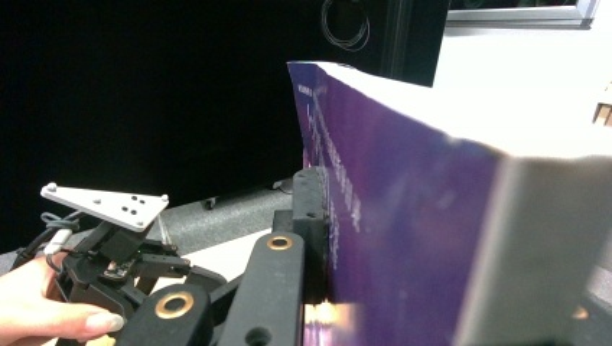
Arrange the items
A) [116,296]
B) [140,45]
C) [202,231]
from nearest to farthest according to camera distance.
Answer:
[116,296] → [140,45] → [202,231]

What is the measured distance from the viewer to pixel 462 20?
1431 mm

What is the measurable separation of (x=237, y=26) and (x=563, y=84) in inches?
49.52

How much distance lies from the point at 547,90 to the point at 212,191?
1485 mm

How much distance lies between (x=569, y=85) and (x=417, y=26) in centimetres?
61.3

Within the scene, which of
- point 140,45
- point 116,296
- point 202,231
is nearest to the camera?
point 116,296

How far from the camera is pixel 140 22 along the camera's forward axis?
1.055 meters

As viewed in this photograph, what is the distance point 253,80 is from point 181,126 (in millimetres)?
363

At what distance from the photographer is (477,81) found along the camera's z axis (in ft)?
4.691

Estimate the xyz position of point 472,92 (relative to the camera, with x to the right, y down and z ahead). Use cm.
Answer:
(78.6, -37.5, 145.7)

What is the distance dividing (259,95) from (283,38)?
0.267 meters

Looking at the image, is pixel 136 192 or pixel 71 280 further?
pixel 136 192

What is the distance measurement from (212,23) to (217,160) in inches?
22.91

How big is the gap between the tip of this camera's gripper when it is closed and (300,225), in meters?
0.022

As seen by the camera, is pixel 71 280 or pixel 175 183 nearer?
pixel 71 280

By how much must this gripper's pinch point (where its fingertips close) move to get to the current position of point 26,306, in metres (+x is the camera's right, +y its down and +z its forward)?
(-0.215, 0.092, 0.119)

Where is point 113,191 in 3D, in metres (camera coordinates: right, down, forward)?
(-0.784, 0.074, 1.277)

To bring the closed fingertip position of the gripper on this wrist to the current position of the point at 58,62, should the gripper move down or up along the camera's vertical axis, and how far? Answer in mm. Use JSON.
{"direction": "up", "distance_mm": 361}

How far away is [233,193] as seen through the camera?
182.6 centimetres

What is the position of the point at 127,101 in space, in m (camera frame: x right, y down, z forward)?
(-0.652, -0.263, 1.149)

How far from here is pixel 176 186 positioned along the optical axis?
1414 mm

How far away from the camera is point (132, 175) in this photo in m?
1.286

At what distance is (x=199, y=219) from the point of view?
5.259ft

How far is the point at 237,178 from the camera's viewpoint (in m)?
1.556

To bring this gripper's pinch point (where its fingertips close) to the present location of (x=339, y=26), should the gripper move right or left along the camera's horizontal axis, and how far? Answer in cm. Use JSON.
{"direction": "right", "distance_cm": 15.2}

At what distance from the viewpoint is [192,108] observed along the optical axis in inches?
50.65

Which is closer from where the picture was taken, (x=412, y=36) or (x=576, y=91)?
(x=576, y=91)
